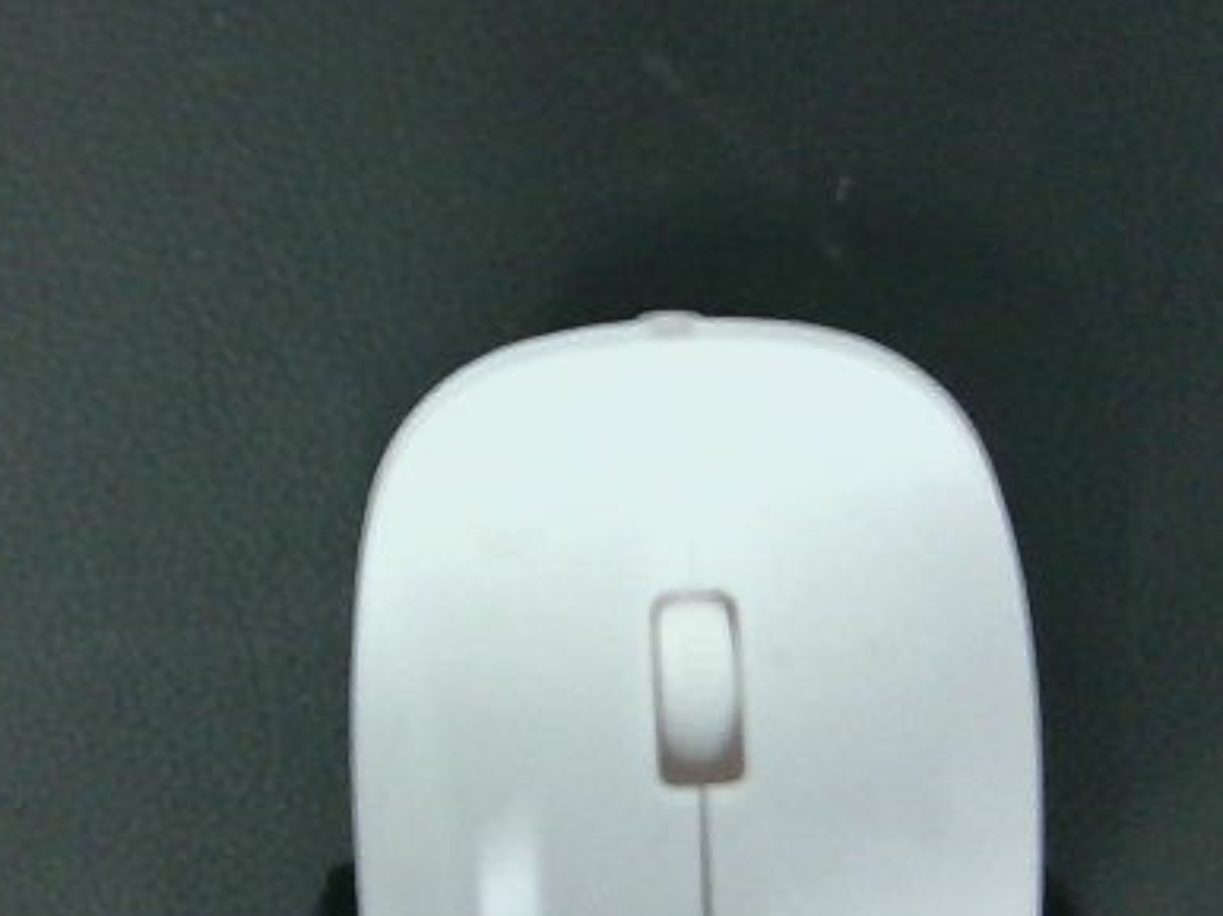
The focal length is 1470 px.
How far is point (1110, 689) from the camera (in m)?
0.16
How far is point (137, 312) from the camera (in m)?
0.14
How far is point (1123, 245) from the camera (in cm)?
14.8
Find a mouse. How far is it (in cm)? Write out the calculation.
Position in the image: (698, 686)
Edge pixels: (353, 738), (1037, 738)
Size in the image = 1037 - 353 = 684 px
Actual size: about 5.8 cm
Depth = focal length * actual size / size in the image = 1470 * 5.8 / 684 = 12.5 cm
